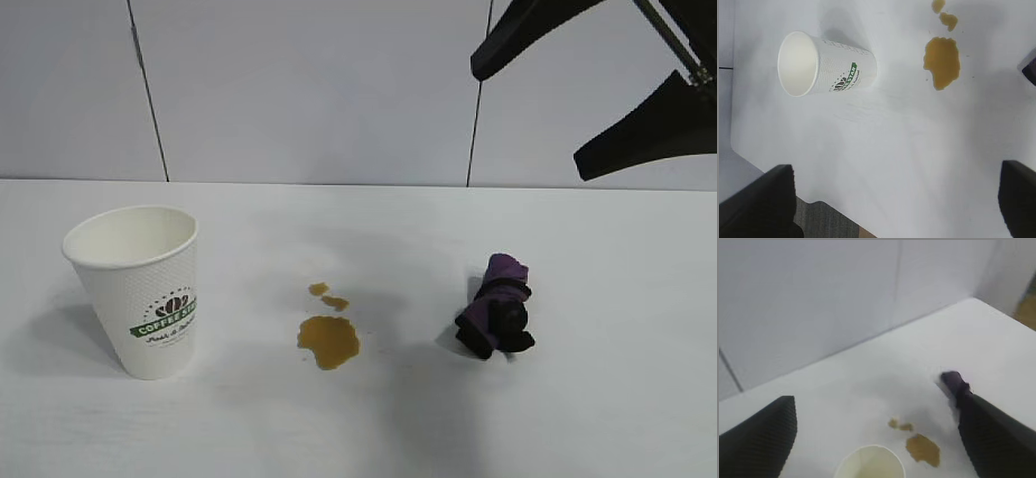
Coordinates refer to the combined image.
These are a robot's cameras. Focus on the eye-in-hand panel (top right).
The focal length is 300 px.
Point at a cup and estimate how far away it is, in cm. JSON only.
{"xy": [825, 64], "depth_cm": 33.5}
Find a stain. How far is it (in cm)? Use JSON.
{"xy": [941, 61], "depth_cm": 36.4}
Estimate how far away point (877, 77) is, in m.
0.43
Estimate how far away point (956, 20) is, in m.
0.35
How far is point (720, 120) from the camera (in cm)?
75.3
